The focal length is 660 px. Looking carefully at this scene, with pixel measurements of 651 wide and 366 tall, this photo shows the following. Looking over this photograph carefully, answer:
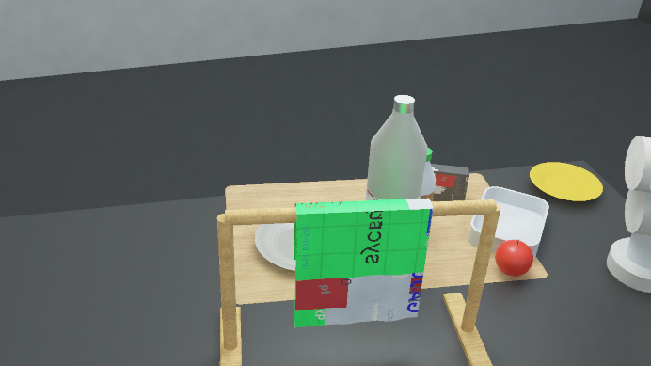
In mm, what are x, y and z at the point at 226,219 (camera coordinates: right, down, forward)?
(-122, 45, 825)

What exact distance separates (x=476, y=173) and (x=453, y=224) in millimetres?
201

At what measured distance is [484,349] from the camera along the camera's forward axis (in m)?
0.969

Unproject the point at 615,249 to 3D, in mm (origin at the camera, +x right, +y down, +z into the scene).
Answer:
(507, 117, 1144)

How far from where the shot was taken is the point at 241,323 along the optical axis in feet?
3.318

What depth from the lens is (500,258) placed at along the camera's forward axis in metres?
1.107

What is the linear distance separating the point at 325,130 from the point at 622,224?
1.823 m

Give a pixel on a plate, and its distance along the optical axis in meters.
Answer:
(565, 181), 1.385 meters

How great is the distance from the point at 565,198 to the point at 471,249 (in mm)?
264

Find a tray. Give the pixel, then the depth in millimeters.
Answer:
(513, 218), 1263 millimeters

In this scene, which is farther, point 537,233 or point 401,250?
point 537,233

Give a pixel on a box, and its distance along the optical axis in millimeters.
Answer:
(450, 183), 1278 millimeters

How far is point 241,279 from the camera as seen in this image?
1.092 m

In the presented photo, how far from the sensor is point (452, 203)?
2.841 feet

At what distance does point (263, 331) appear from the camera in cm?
99.9

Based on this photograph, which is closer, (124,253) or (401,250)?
(401,250)

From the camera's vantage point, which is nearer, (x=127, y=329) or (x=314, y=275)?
(x=314, y=275)

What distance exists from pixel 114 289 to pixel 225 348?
0.231 metres

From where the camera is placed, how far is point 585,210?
130.4 cm

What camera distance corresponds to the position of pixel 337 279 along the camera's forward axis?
0.895 m
